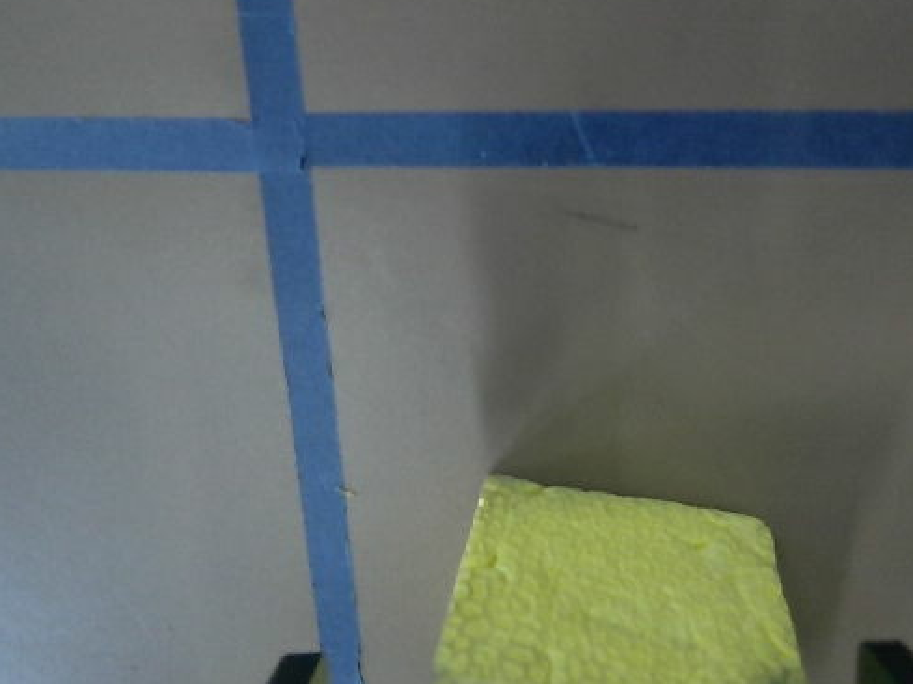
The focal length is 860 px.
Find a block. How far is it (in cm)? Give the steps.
Pixel: (619, 653)
Opposite edges: (442, 634), (794, 634)
Size in pixels = 794 - 442 = 352 px
Actual size ≈ 6.0 cm
Distance = focal length × actual size / size in pixels = 860 × 6.0 / 352 = 14.7 cm
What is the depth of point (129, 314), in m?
0.175
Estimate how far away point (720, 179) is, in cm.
15.2
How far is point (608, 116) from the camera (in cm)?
14.9
